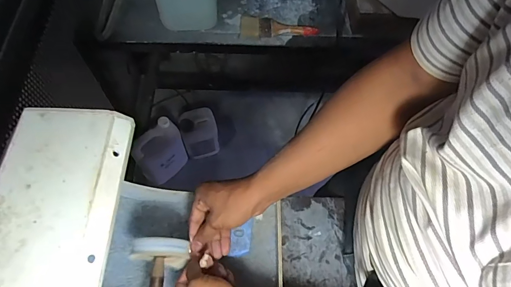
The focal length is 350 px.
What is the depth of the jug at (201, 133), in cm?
141.5
